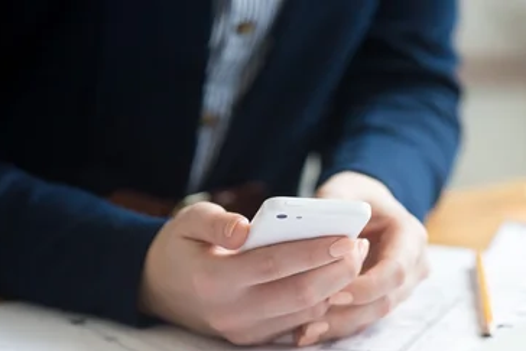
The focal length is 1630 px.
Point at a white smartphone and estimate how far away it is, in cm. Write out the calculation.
Pixel: (305, 220)
Edge pixels: (250, 227), (369, 213)
Apparent size = sqrt((369 - 250)^2 + (227 - 213)^2) = 120 px
Real size: about 6.4 cm
Depth = focal length * real size / apparent size = 1630 * 6.4 / 120 = 86.9 cm
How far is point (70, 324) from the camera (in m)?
0.992
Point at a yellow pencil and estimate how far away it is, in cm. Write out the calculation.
Pixel: (481, 298)
Edge pixels: (477, 252), (486, 335)
Apparent size = sqrt((486 - 477)^2 + (335 - 252)^2) = 83 px
Real size: about 5.2 cm
Depth = focal length * real size / apparent size = 1630 * 5.2 / 83 = 102.1 cm
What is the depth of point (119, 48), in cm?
115.1
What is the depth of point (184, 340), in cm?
96.4
